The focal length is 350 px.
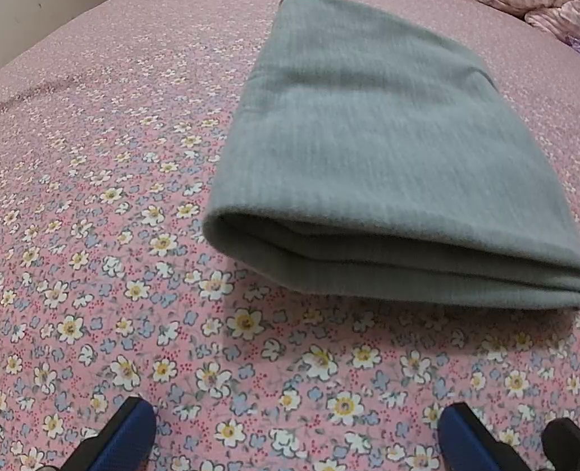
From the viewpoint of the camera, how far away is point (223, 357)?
0.119 m

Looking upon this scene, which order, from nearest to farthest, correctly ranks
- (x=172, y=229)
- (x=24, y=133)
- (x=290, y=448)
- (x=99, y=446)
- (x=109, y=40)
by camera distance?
(x=99, y=446) → (x=290, y=448) → (x=172, y=229) → (x=24, y=133) → (x=109, y=40)

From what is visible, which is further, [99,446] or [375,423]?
[375,423]

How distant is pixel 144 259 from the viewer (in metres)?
0.144

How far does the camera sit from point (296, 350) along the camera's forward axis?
0.121 meters

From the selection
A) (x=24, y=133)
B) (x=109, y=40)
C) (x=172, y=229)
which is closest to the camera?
(x=172, y=229)

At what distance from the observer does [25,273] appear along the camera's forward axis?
13.8cm

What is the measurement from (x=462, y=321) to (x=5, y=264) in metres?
0.228

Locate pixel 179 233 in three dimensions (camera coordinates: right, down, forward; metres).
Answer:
(-0.049, -0.002, 0.151)

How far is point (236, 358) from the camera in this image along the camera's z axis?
11.8 centimetres

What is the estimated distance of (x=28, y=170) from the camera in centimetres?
18.0

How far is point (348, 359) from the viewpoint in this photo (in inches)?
4.68

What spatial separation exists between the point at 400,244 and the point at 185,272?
0.086 metres

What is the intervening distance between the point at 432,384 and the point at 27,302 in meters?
0.182

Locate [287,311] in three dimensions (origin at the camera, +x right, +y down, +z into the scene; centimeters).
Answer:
(-0.1, 2.9, 13.1)

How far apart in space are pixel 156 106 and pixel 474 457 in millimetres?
247

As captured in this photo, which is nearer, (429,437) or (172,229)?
(429,437)

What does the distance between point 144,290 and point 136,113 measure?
0.135 m

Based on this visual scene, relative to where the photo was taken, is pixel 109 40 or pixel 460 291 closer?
pixel 460 291

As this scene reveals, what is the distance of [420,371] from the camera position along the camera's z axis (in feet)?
0.381

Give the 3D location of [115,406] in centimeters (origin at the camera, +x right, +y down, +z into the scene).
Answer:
(-6.5, 5.9, 10.4)

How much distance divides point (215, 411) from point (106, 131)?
0.184 meters

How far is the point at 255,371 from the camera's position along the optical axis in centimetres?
11.5
